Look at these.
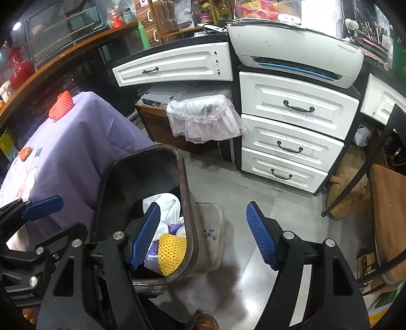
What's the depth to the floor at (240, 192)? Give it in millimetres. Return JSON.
{"answer_mm": 818}
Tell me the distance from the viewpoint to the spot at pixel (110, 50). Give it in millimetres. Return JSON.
{"answer_mm": 1005}
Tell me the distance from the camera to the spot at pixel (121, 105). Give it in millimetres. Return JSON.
{"answer_mm": 1508}
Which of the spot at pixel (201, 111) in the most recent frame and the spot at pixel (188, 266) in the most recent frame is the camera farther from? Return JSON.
{"answer": "spot at pixel (201, 111) in the most recent frame"}
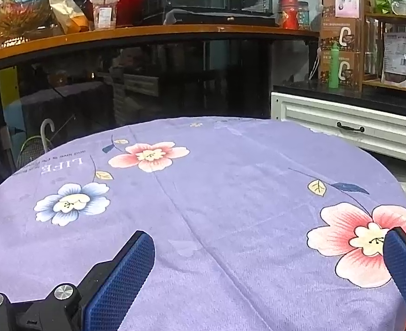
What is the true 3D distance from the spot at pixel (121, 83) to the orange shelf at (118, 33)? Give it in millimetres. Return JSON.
{"answer_mm": 1931}
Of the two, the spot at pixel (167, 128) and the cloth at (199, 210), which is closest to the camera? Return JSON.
{"answer": "cloth at (199, 210)"}
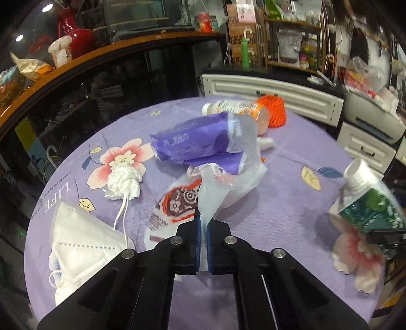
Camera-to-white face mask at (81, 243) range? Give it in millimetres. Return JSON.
{"answer_mm": 104}
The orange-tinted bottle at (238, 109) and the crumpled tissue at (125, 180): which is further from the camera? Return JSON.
{"answer": "orange-tinted bottle"}
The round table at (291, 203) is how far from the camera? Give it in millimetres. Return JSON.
{"answer_mm": 174}
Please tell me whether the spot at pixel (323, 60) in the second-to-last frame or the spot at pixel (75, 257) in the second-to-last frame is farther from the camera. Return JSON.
{"answer": "spot at pixel (323, 60) in the second-to-last frame"}
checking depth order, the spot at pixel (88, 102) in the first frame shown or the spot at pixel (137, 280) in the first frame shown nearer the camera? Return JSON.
{"answer": "spot at pixel (137, 280) in the first frame shown"}
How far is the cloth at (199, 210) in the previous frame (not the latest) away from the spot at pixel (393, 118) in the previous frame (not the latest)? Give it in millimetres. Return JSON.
{"answer_mm": 750}
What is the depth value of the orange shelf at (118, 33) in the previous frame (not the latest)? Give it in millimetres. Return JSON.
{"answer_mm": 738}
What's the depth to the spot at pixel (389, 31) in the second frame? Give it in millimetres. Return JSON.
{"answer_mm": 874}
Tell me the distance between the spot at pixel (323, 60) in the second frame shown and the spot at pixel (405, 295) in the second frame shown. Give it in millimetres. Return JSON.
{"answer_mm": 1308}
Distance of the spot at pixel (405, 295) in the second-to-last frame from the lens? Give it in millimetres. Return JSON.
{"answer_mm": 76}
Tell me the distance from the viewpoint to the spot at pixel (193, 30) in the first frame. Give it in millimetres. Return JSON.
{"answer_mm": 531}
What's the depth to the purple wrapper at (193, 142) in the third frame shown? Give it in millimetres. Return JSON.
{"answer_mm": 169}
